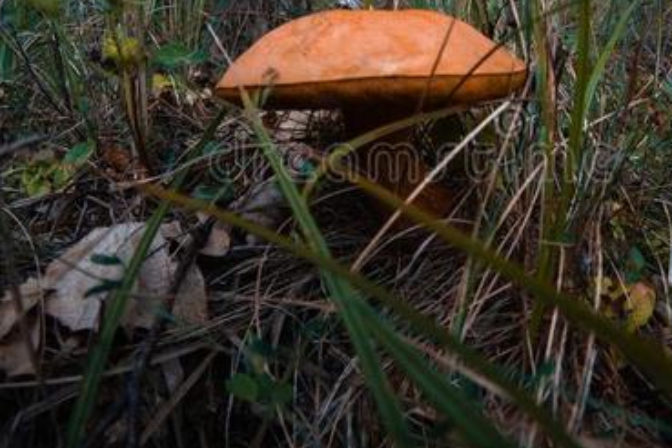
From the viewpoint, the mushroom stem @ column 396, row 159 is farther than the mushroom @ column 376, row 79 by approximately 2.6 in.
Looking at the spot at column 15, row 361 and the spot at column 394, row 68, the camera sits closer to the spot at column 15, row 361.
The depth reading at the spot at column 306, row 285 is 11.1 in.
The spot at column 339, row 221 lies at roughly 12.8 in from the camera.
